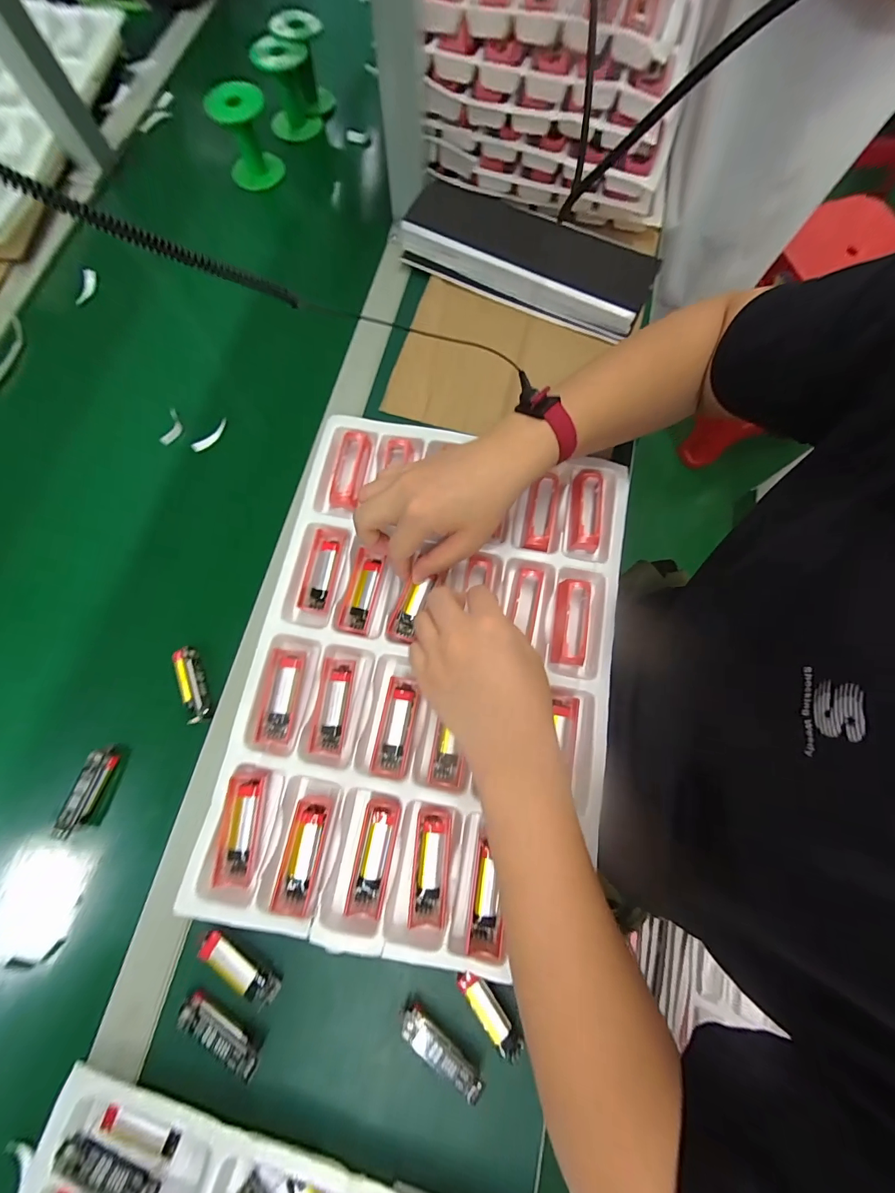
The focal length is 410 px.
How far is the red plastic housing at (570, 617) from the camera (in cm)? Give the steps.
Edges: (575, 578), (566, 666)
Real span ≈ 8.2 cm
Span in the image = √((575 - 566)² + (666 - 578)²) = 88 px
Distance = focal length · real span / span in the image = 410 · 8.2 / 88 = 38.2 cm
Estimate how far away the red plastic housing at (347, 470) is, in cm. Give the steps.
Edges: (358, 431), (341, 509)
Real span ≈ 8.1 cm
Span in the image = √((358 - 341)² + (509 - 431)²) = 80 px
Distance = focal length · real span / span in the image = 410 · 8.1 / 80 = 41.5 cm
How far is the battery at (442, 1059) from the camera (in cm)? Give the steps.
Edges: (402, 1011), (479, 1098)
Real span ≈ 8.4 cm
Span in the image = √((479 - 402)² + (1098 - 1011)²) = 116 px
Distance = focal length · real span / span in the image = 410 · 8.4 / 116 = 29.7 cm
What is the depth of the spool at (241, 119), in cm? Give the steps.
Edges: (225, 81), (270, 190)
Real span ≈ 14.8 cm
Span in the image = √((270 - 225)² + (190 - 81)²) = 118 px
Distance = focal length · real span / span in the image = 410 · 14.8 / 118 = 51.4 cm
